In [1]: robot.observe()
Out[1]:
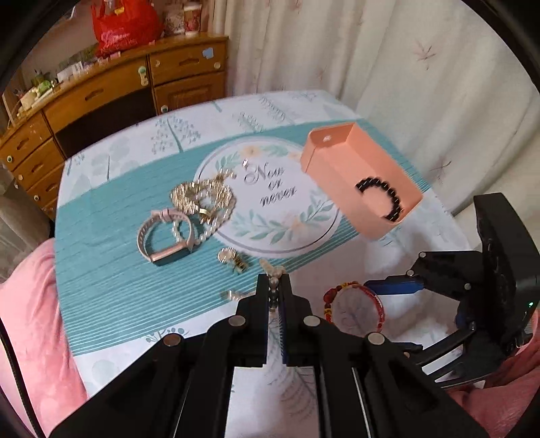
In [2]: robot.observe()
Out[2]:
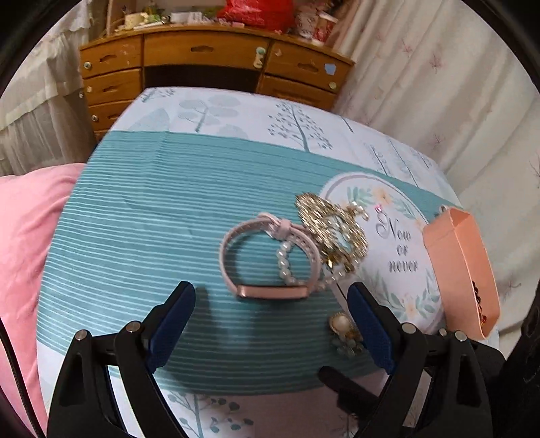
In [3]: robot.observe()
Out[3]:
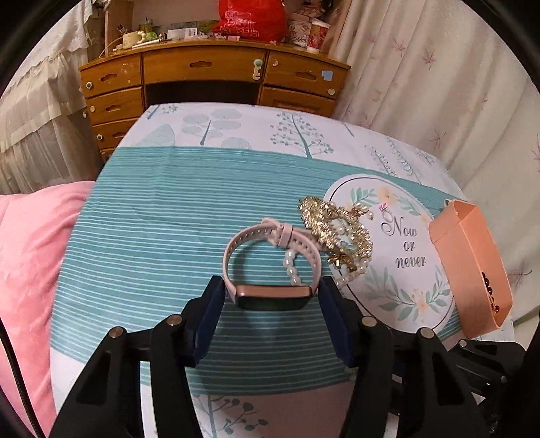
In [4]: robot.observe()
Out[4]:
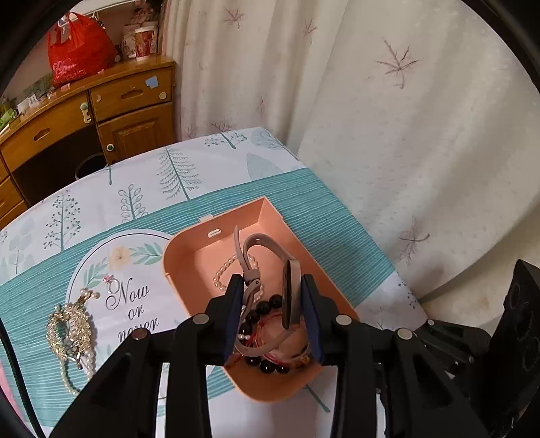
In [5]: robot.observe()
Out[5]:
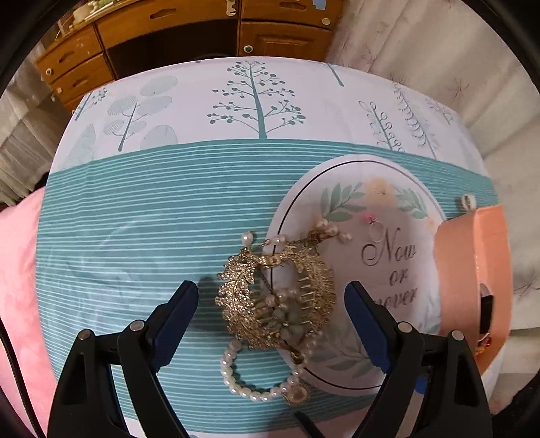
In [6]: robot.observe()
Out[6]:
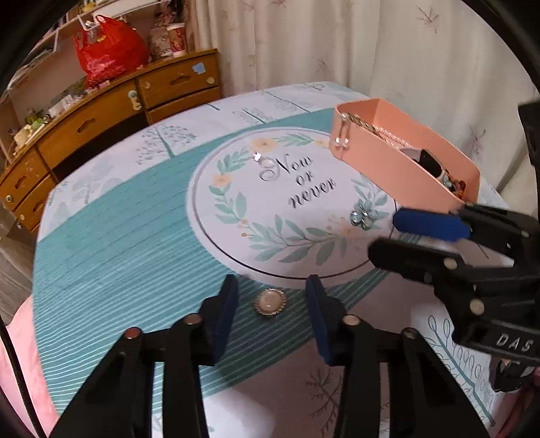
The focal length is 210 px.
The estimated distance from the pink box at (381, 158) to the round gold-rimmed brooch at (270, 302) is 6.1 in.
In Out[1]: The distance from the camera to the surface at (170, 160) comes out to 10.7 in.
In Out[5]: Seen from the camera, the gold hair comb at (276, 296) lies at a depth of 4.9 in.
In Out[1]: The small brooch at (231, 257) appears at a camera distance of 8.4 in.
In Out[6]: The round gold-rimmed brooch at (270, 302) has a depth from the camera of 4.8 in.
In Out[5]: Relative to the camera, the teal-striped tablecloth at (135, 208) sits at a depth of 5.1 in.
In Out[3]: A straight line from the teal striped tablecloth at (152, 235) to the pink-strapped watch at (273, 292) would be 4.1 in long.
